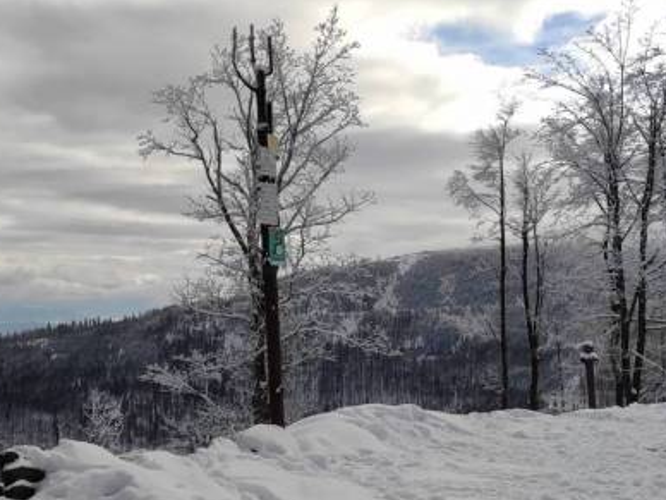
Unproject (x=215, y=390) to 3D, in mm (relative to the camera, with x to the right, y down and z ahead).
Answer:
(-3873, 4602, 28699)

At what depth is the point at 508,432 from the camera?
41.8ft

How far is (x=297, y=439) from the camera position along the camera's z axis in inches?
393

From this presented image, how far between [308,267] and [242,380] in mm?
3787

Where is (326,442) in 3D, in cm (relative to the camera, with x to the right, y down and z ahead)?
(-10, 215, 1007)

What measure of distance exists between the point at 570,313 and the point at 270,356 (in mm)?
17850

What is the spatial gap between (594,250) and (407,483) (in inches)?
704

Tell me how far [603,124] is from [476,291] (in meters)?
16.0

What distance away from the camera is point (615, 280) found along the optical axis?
2377 cm

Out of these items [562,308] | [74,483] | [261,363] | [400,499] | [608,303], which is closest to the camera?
[74,483]

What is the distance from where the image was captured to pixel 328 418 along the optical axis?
1104 cm

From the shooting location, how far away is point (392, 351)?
68.6ft

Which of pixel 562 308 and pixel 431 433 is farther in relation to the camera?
pixel 562 308

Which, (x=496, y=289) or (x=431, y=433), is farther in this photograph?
(x=496, y=289)

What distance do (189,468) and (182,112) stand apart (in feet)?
52.1

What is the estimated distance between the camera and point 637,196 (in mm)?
24441

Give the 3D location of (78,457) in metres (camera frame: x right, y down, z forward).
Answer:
(-1.99, 1.63, 6.68)

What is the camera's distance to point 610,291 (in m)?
24.0

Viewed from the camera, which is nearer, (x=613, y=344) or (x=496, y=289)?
(x=613, y=344)

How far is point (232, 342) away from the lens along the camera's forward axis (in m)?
24.7

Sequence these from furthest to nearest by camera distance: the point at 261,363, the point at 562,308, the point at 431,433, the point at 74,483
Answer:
1. the point at 562,308
2. the point at 261,363
3. the point at 431,433
4. the point at 74,483

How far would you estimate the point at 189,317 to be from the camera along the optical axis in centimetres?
2421

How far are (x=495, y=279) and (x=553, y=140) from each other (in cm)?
691
